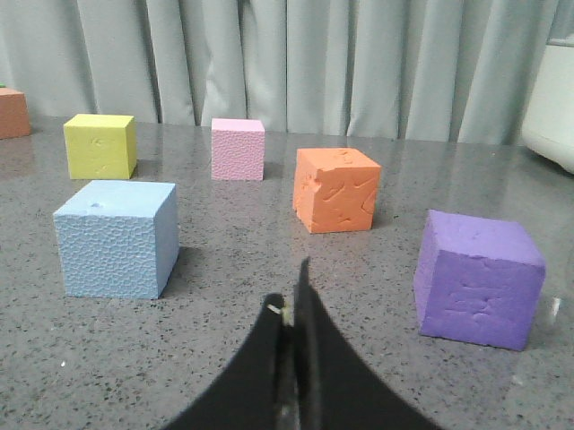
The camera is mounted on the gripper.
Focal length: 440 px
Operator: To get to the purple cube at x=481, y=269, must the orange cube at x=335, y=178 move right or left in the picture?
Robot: right
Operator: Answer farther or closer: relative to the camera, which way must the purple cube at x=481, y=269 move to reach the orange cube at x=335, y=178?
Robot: farther
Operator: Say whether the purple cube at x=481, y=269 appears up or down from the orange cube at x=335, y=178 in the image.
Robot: down
